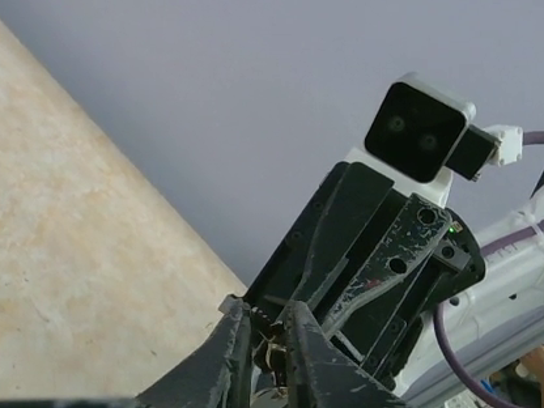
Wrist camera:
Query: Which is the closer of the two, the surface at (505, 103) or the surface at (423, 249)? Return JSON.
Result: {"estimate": "surface at (423, 249)"}
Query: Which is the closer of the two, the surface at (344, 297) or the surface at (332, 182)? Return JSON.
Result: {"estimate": "surface at (344, 297)"}
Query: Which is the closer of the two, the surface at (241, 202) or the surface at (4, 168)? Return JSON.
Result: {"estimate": "surface at (4, 168)"}
